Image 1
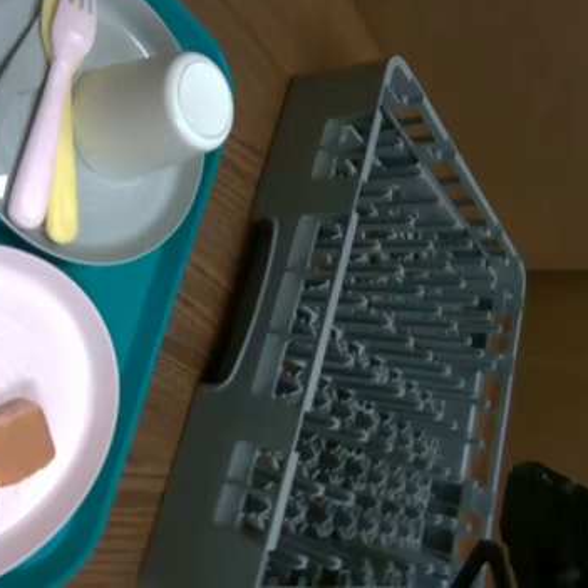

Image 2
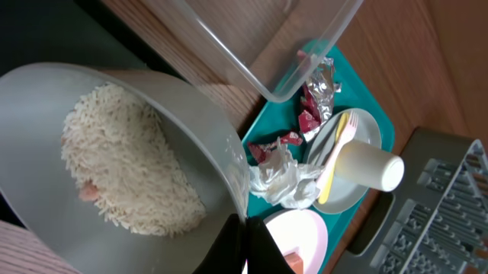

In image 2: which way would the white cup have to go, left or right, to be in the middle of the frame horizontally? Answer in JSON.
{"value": "left"}
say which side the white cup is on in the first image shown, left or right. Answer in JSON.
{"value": "left"}
